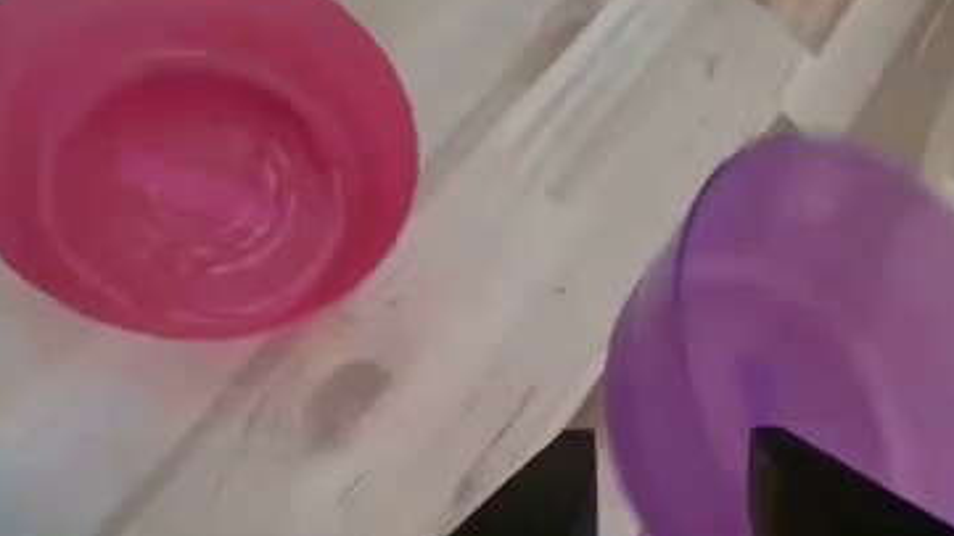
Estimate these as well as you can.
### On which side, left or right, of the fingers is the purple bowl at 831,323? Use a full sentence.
To grasp the purple bowl at 831,323, the jaws have to slide right.

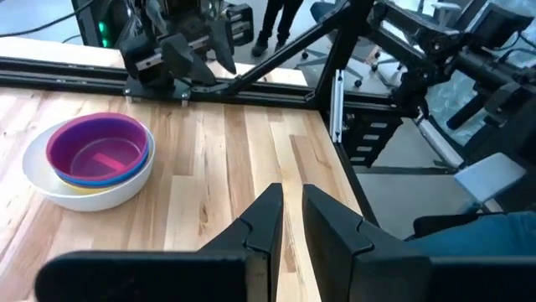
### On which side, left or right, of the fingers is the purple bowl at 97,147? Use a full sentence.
To grasp the purple bowl at 97,147, the jaws have to slide left.

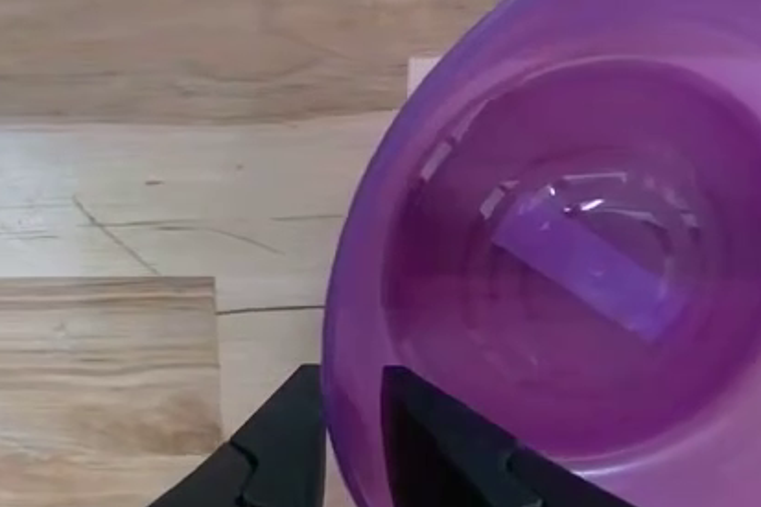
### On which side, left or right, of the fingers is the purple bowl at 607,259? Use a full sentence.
To grasp the purple bowl at 607,259, the jaws have to slide right.

